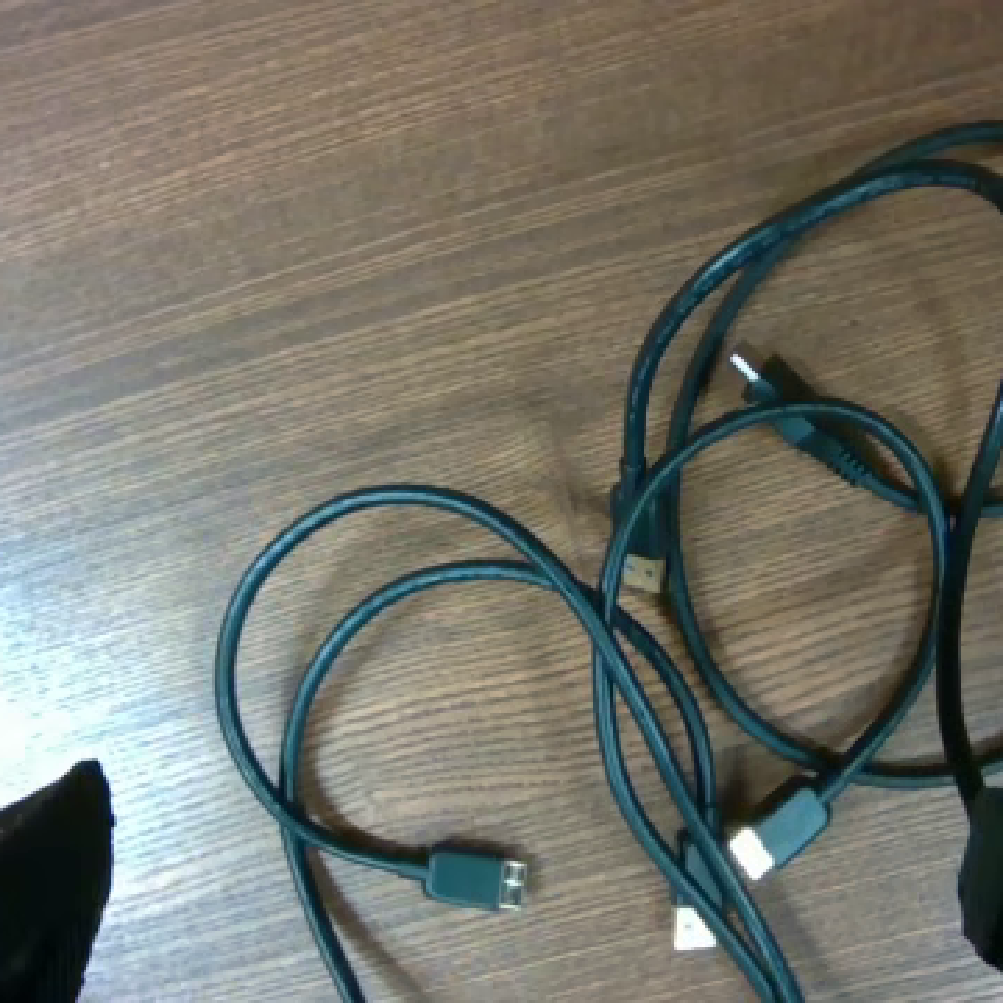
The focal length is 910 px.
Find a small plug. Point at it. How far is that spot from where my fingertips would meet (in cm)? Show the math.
Where the fingertips would meet: pixel (549, 831), depth: about 9.5 cm
Small plug: pixel (477, 879), depth: about 24.2 cm
Ahead = object depth - fingertip depth = 24.2 - 9.5 = 14.7 cm
Right of the fingertips: about -1.9 cm
Down from the fingertips: about 6.7 cm
Straight-line distance = sqrt(ahead^2 + right^2 + down^2) = sqrt(14.7^2 + (-1.9)^2 + 6.7^2) = 16.3 cm
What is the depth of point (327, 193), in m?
0.28
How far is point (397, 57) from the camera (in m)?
0.29
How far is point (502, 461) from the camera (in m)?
0.27
